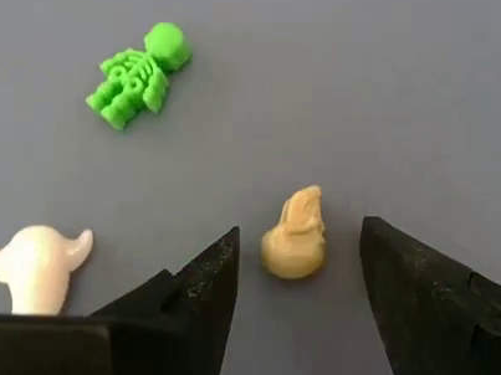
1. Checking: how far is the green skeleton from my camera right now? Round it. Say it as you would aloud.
Twelve centimetres.
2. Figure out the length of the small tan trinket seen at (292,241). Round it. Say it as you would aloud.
Two centimetres.
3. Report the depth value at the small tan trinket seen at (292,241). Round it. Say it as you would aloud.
Ten centimetres.
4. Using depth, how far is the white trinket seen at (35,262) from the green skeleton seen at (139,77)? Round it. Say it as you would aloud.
Six centimetres.
